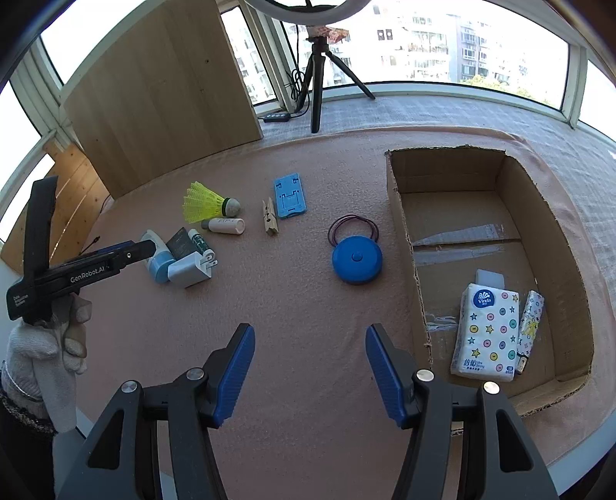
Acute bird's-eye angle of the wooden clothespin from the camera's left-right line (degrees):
80°
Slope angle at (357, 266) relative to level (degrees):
6°
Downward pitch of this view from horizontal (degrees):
54°
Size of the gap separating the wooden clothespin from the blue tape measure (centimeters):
7.0 centimeters
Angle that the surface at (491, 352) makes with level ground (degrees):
2°
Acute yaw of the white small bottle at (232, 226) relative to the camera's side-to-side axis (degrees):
15°
